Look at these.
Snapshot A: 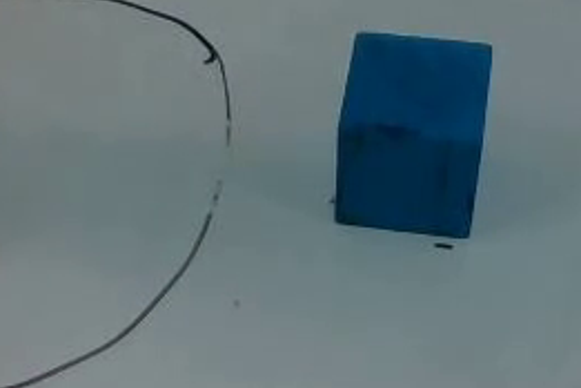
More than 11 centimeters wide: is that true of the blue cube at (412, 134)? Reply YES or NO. NO
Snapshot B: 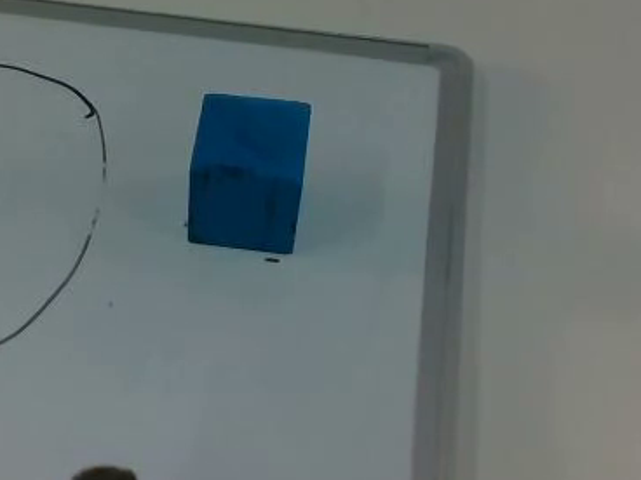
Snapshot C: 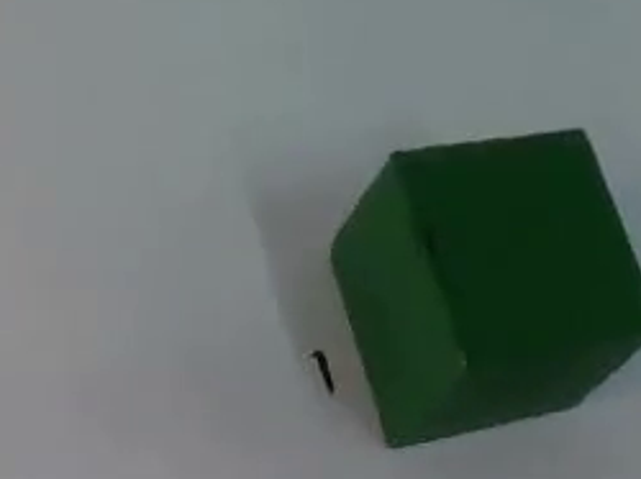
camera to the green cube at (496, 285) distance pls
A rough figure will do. 33 centimeters
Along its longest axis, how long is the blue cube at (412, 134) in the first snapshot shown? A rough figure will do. 7 centimeters
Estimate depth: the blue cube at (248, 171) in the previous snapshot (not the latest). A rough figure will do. 45 centimeters
